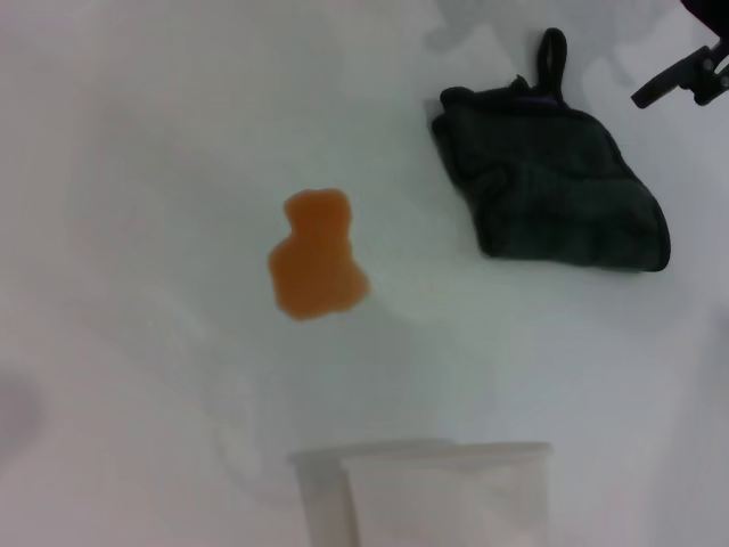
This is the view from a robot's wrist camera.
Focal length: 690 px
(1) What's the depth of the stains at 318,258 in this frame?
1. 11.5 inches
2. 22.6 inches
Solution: 1
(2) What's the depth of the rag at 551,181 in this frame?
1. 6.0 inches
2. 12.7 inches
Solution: 2
